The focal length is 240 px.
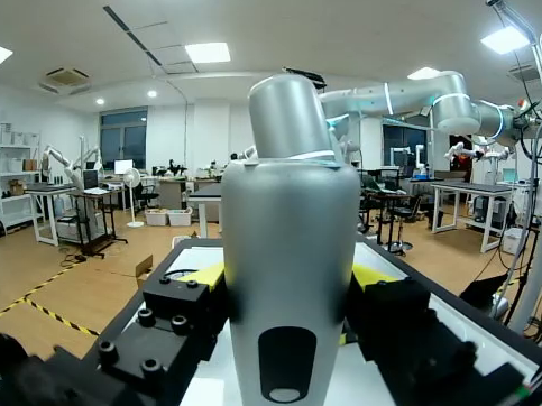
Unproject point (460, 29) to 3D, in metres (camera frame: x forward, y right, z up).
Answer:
(1.462, 2.127, 1.914)

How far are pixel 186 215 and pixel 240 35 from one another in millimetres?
2830

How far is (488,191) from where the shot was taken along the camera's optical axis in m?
1.863

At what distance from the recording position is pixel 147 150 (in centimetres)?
498.2

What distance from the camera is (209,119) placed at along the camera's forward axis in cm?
492.2

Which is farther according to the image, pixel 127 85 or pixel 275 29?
pixel 127 85

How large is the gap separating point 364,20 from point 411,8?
1.919ft

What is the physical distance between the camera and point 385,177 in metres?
4.194

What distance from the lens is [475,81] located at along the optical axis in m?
2.745

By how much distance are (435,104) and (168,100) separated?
5.451 metres

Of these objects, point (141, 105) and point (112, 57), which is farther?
point (141, 105)

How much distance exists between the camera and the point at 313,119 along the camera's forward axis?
27.9cm

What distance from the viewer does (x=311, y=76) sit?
61.34 inches

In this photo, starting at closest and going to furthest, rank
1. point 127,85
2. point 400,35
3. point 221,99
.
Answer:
point 400,35 < point 127,85 < point 221,99

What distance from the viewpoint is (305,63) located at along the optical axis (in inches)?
128.50

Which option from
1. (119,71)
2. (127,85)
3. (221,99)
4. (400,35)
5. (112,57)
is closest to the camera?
(400,35)

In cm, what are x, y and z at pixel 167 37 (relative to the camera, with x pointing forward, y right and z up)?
(219.5, -133.5, 197.8)

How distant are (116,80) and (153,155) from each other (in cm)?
209.7

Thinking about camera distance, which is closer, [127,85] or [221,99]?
[127,85]

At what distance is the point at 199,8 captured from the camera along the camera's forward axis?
169.3 cm

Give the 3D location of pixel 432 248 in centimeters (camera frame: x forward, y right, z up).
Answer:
(244.0, 199.6, -62.8)

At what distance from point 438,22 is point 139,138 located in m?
6.181

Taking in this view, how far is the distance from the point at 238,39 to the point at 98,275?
3.146 metres
